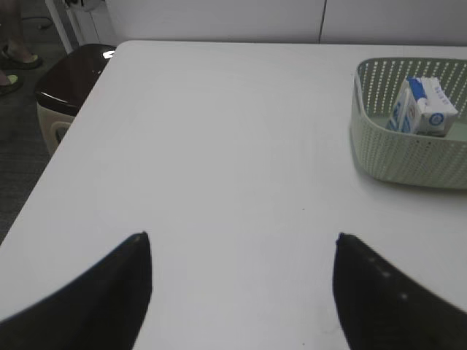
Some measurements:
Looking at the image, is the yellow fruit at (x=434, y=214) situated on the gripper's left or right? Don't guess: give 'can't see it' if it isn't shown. can't see it
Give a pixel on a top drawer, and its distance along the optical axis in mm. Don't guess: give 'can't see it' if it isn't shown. can't see it
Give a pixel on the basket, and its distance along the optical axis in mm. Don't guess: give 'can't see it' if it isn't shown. (x=408, y=157), 367 mm
